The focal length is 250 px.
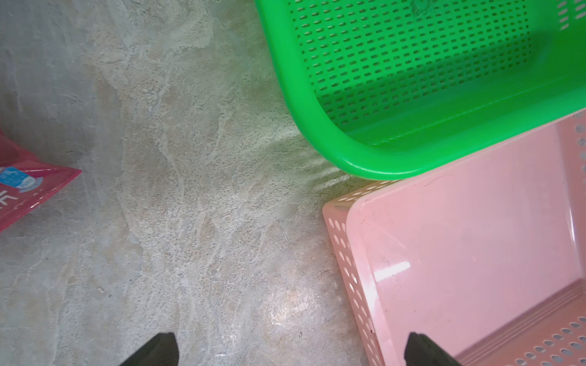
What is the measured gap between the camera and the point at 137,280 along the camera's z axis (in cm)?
19.7

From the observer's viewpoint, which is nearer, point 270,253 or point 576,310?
point 270,253

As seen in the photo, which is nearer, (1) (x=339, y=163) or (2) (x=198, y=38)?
(1) (x=339, y=163)

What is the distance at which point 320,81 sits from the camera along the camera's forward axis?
23.4cm

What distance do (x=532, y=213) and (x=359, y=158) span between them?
0.292 m

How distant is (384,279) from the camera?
24.5 centimetres

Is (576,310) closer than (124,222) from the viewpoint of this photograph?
No

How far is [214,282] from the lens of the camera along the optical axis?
0.690 ft

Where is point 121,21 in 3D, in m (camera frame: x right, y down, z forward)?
(-0.132, -0.116, 0.198)

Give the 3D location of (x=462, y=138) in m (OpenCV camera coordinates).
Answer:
(0.103, -0.025, 0.152)

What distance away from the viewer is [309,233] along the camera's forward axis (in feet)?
0.753

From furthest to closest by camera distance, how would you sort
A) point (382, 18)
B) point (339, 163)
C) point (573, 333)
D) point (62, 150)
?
point (573, 333) → point (382, 18) → point (62, 150) → point (339, 163)

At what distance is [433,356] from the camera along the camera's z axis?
0.242ft

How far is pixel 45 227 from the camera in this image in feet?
0.604

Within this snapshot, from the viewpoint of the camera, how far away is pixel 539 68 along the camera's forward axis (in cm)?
27.5

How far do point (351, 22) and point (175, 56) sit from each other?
16.0 cm

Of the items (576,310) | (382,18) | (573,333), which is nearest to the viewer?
(382,18)

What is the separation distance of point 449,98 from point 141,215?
30.7 centimetres

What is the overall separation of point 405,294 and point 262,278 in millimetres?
150

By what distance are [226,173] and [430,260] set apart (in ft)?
0.732

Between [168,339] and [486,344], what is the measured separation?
1.122 feet

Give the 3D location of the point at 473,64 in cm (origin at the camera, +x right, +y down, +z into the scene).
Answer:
(18.9, -11.6, 26.7)

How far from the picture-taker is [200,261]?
0.208 m
